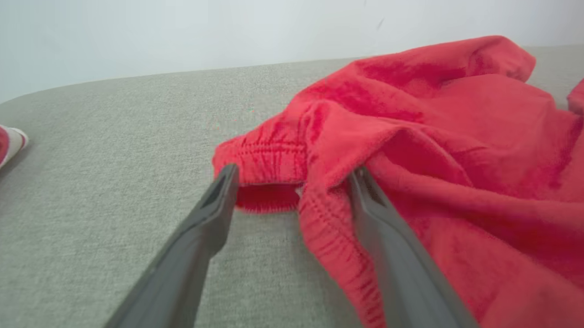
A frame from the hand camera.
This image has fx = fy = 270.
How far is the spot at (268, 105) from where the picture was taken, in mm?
251 millimeters.
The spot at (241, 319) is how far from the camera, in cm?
12.1 centimeters.
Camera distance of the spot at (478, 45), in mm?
220 millimeters.
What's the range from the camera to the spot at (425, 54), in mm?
202 millimeters.
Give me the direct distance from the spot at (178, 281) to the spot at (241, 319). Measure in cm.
7.1 centimeters.
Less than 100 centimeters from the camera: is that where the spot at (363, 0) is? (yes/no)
Yes.
